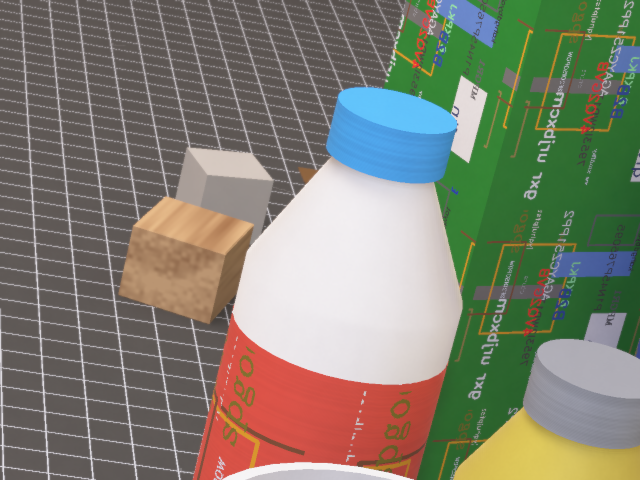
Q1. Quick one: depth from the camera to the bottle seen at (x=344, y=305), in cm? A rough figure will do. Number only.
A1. 61

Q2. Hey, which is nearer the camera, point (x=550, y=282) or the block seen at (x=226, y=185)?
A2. point (x=550, y=282)

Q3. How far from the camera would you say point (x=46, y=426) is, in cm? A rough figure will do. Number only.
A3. 75

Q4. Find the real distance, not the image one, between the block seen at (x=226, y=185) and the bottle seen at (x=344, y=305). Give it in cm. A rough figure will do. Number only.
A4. 31

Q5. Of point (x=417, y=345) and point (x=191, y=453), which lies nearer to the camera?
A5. point (x=417, y=345)

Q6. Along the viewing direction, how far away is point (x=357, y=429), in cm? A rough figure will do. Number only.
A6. 62

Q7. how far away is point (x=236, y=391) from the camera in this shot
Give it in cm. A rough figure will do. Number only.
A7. 63

